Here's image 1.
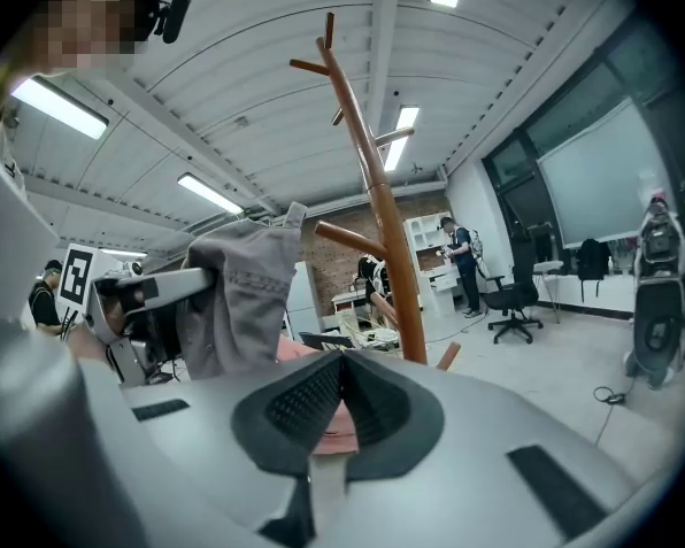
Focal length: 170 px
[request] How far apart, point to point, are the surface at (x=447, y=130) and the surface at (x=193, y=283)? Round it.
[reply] 3.1 m
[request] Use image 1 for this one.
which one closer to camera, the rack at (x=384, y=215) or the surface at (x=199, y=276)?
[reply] the surface at (x=199, y=276)
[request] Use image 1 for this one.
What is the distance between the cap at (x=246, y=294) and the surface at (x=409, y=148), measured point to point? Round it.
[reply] 3.0 m
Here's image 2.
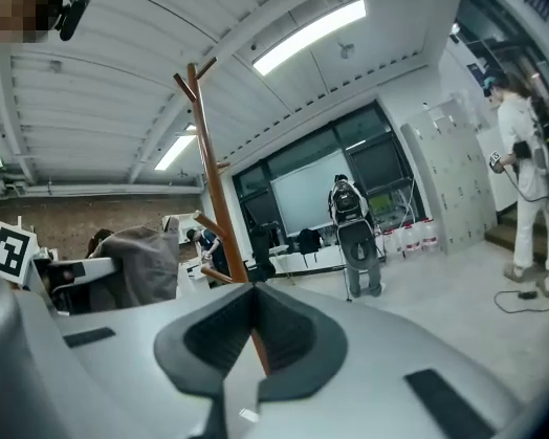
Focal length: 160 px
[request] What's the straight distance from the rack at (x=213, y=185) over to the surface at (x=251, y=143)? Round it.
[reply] 2.9 m
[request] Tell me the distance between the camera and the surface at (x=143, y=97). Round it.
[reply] 1.1 m
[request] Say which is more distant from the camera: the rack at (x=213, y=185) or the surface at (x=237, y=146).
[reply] the surface at (x=237, y=146)
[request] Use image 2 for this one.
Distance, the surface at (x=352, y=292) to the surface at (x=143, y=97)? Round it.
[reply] 3.2 m
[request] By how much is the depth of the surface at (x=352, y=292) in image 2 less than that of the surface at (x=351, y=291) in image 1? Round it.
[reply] 1.6 m
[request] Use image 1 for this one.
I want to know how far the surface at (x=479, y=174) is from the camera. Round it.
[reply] 2.1 m
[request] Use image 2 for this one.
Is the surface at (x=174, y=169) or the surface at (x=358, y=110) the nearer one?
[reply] the surface at (x=358, y=110)
